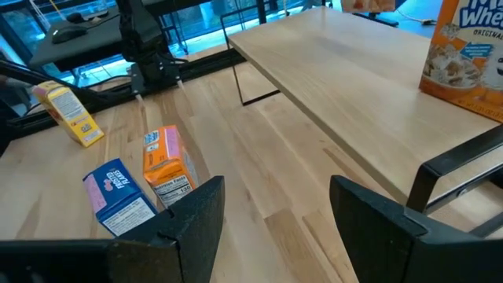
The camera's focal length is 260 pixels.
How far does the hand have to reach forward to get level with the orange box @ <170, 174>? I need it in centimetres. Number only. 13.8
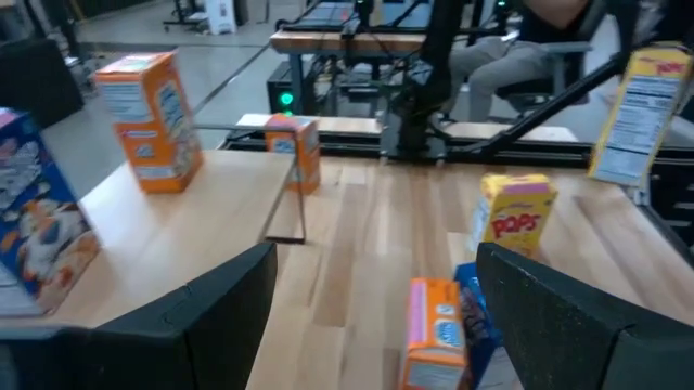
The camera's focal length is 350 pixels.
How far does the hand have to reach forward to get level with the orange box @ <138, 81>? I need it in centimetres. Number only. 20.6
